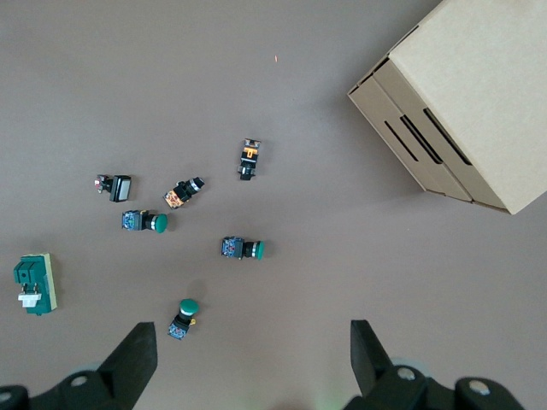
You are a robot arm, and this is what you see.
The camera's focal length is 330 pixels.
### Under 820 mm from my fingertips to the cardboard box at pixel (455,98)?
Yep

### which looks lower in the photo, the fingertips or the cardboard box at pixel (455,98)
The fingertips

